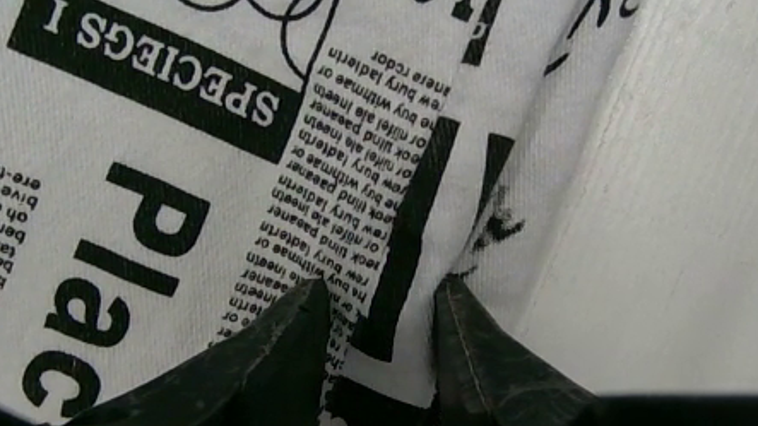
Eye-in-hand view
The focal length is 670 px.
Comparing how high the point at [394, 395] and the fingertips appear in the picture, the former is lower.
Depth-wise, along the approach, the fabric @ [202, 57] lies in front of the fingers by 2.9cm.
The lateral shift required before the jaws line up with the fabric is 3.5cm to the left.
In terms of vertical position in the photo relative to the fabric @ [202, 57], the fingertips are further down.
